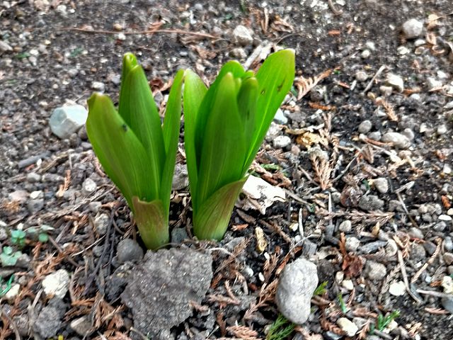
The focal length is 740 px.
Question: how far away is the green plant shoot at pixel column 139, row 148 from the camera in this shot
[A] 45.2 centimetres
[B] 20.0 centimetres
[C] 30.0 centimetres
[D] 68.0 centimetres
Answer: A

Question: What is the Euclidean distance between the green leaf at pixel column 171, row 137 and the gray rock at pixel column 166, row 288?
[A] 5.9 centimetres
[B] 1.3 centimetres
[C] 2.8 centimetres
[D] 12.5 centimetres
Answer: D

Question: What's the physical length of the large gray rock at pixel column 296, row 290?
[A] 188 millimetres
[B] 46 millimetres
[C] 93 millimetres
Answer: B

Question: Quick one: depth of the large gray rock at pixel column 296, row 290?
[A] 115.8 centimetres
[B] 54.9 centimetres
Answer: B

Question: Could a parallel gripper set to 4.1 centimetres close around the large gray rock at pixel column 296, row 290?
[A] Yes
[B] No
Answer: A

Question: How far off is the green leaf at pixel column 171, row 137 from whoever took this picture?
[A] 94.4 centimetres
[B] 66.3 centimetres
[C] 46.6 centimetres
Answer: C

